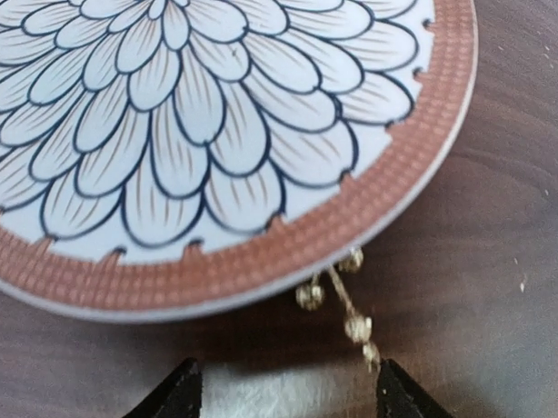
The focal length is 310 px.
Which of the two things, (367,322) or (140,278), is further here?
(367,322)

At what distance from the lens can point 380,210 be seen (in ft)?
0.233

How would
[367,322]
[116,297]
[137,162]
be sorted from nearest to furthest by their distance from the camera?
1. [116,297]
2. [137,162]
3. [367,322]

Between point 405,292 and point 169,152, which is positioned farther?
point 405,292

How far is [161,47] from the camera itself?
0.088 m

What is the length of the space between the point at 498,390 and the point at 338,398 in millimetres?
103

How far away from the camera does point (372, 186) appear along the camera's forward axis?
0.075 metres

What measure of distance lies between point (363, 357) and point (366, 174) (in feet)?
0.243

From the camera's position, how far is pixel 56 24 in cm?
8.0

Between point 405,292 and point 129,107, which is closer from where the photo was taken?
point 129,107

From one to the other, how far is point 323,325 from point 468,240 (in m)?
0.072

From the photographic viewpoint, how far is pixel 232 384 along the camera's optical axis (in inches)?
3.96

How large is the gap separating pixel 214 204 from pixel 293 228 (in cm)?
2.3

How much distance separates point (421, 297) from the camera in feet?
0.364

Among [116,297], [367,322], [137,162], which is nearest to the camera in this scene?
[116,297]

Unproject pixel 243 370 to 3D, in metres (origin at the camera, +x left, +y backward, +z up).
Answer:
(0.013, -0.101, -0.059)

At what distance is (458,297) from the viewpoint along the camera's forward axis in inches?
4.48

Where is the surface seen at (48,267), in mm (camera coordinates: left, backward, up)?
(60, -63, -15)

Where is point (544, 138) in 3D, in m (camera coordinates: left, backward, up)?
(-0.149, -0.124, 0.041)

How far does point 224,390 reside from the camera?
100 millimetres

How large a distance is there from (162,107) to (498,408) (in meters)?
0.224

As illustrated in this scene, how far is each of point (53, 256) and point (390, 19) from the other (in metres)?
0.128

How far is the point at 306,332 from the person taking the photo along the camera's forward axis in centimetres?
10.4
